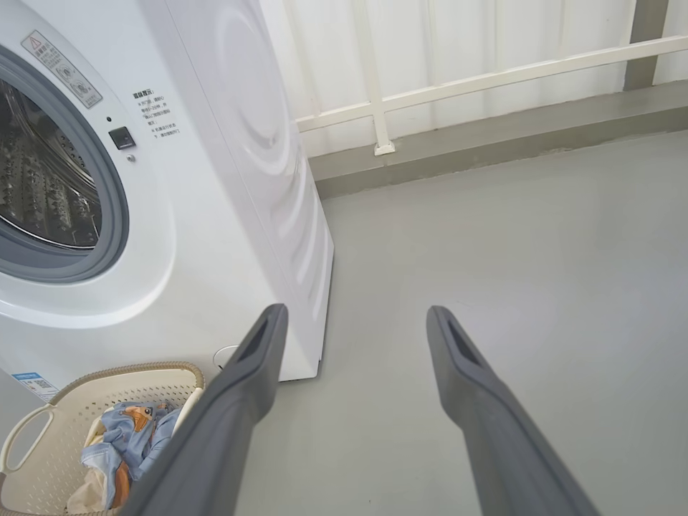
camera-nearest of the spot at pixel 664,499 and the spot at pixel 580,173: spot at pixel 664,499
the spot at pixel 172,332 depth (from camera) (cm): 52.7
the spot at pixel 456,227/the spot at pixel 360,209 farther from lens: spot at pixel 360,209
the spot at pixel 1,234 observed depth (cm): 49.4
